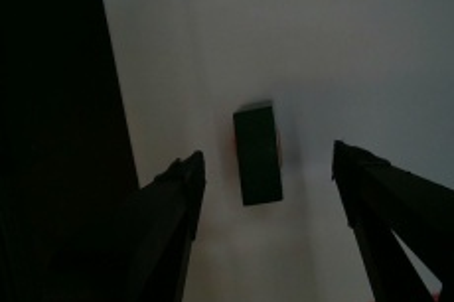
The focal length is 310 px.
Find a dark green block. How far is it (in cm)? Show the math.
Location: (257, 156)
Opposite edges: (238, 155), (280, 150)
Apparent span = √((280 − 238)² + (155 − 150)²) = 42 px
Actual span ≈ 2.2 cm
Distance = focal length × actual span / apparent span = 310 × 2.2 / 42 = 16.2 cm
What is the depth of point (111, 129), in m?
0.192
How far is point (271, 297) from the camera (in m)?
0.196
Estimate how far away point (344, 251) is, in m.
0.188
